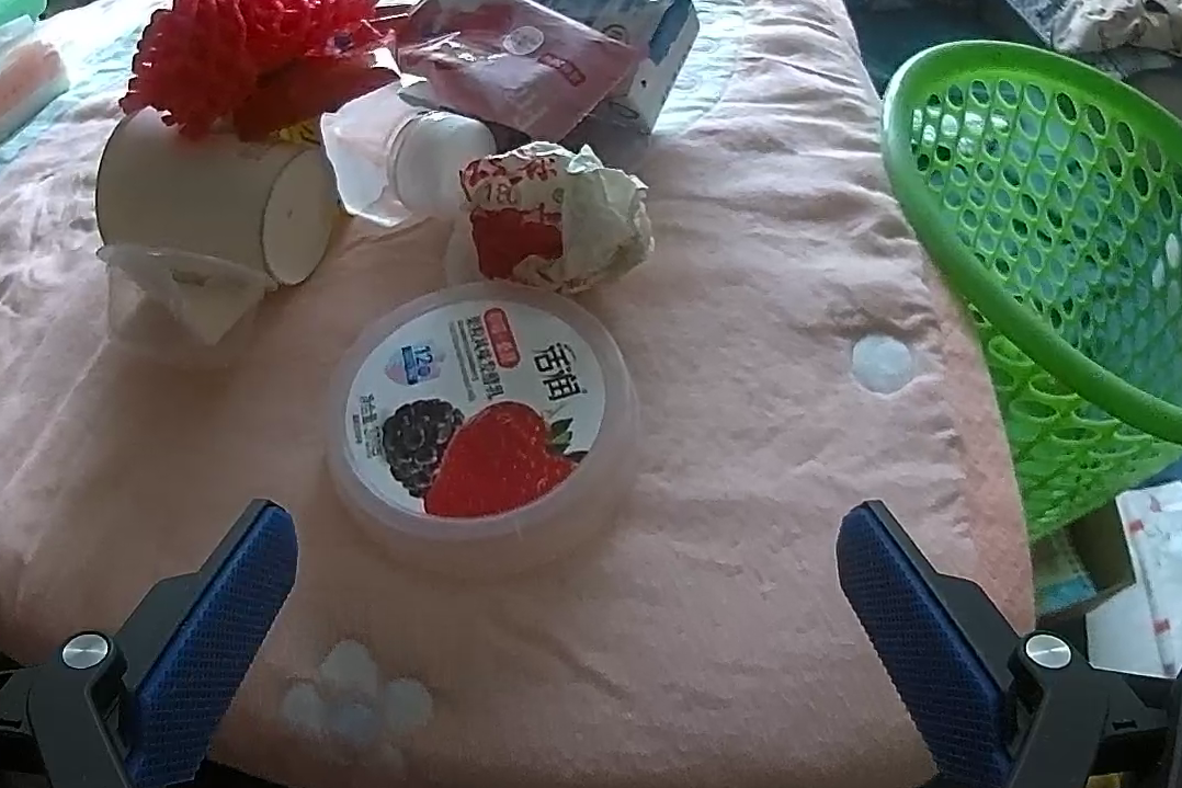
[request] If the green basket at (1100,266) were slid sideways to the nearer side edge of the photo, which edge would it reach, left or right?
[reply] right
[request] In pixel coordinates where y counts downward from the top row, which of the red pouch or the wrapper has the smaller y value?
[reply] the red pouch
